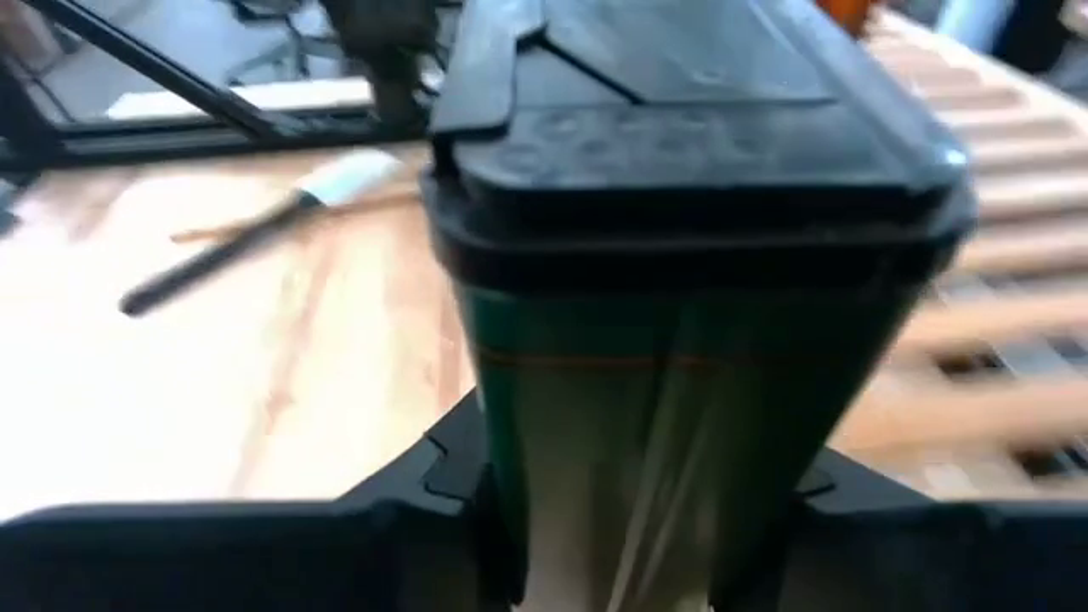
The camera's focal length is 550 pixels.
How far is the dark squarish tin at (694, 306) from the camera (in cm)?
4.3
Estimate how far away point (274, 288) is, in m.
0.417
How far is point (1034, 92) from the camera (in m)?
0.247
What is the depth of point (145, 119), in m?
0.595
